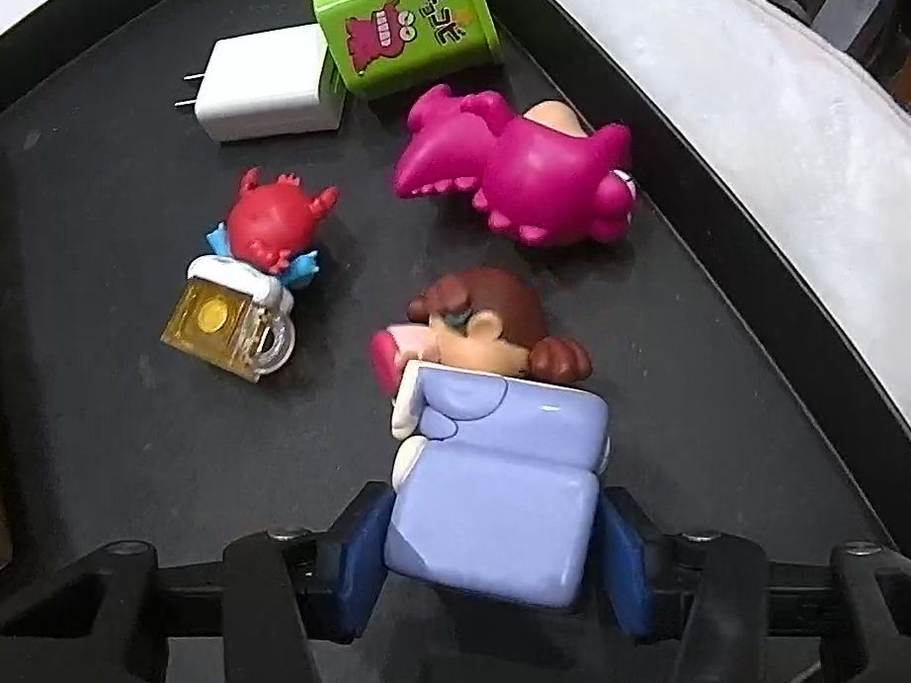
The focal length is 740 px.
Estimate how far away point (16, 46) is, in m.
0.255
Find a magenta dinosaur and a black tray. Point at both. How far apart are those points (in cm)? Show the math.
Magenta dinosaur: at (543, 181), depth ≈ 18.1 cm
Black tray: at (752, 422), depth ≈ 17.8 cm
Gap across the image ≈ 8.0 cm
Depth gap = 18.1 - 17.8 = 0.3 cm
Total distance = √(gap across the image² + depth gap²) = √(8.0² + 0.3²) = 8.0 cm
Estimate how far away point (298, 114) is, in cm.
22.4
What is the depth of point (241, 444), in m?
0.194
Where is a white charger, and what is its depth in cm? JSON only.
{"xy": [264, 83], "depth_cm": 22.1}
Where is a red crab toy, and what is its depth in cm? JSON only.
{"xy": [275, 221], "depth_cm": 19.4}
